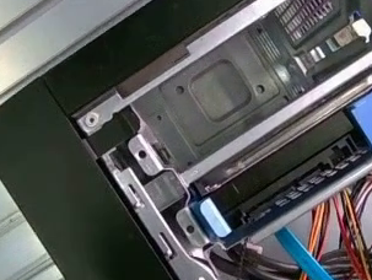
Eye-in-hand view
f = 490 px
* **straight-line distance the point at (50, 189) to the disk at (331, 179) (centimeters):** 11.6
* **straight-line distance the point at (285, 92) to the point at (169, 141) (centimeters):** 8.8
* **straight-line distance the point at (11, 180) to the point at (323, 251) (centimeters):** 22.5
* **straight-line distance the point at (234, 264) to the point at (157, 194) (centimeters):** 11.1
